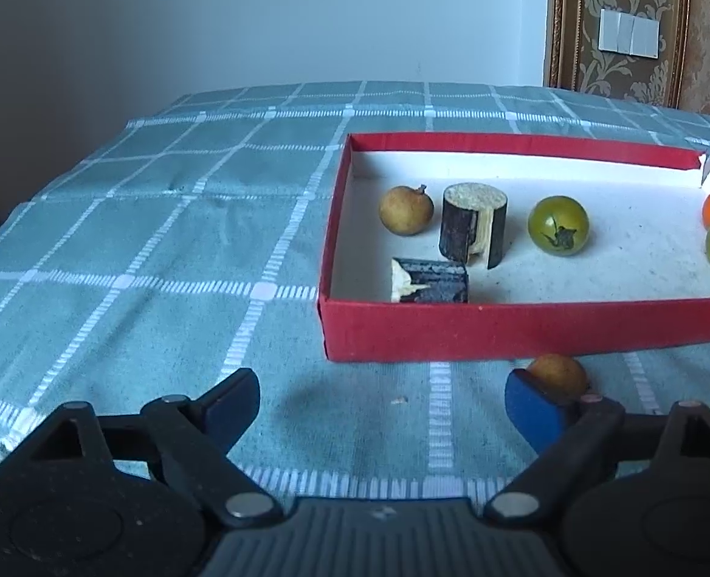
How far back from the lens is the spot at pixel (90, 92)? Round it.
72 centimeters
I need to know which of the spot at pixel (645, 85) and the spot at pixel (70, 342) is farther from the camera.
the spot at pixel (645, 85)
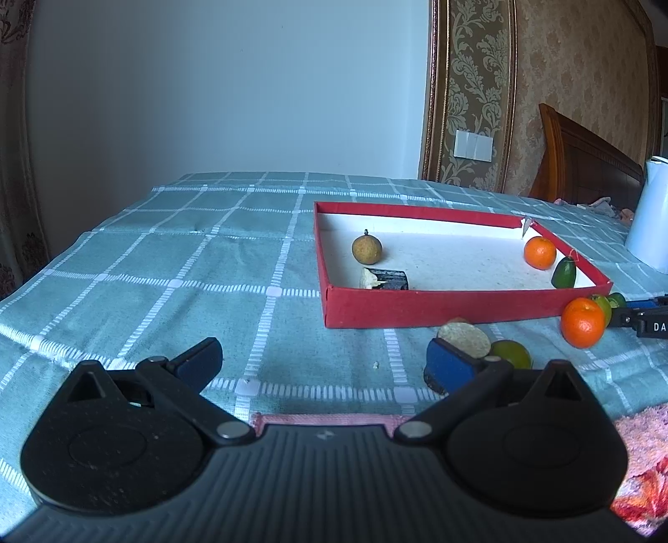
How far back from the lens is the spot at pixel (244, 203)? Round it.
47 centimeters
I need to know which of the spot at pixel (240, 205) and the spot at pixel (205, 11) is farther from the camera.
the spot at pixel (205, 11)
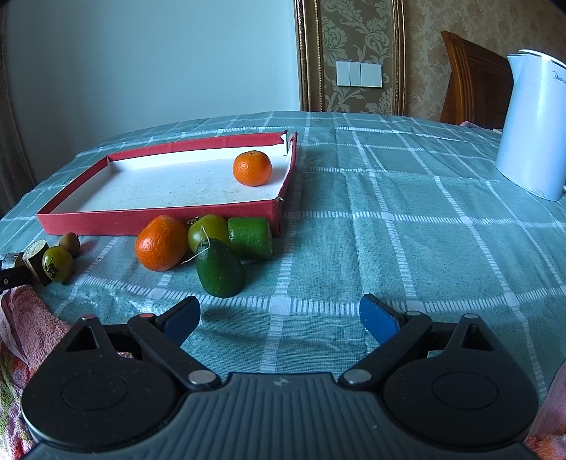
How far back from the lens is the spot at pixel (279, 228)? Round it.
22 centimeters
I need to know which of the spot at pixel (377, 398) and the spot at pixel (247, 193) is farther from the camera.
the spot at pixel (247, 193)
